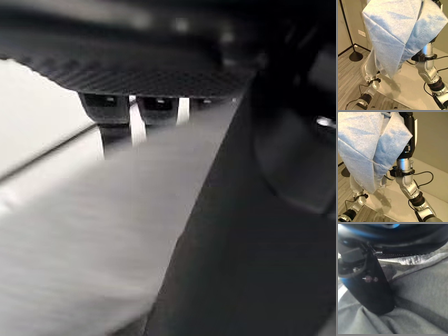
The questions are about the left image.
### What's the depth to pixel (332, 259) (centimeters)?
5.8 cm

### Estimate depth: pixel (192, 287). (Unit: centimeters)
7.2 cm

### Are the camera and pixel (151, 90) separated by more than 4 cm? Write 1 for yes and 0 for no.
1

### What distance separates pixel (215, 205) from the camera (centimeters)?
6.4 cm

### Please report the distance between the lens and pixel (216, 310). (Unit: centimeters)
7.2 cm

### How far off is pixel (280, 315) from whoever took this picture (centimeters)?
6.8 cm

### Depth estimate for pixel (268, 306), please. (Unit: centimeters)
6.8 cm

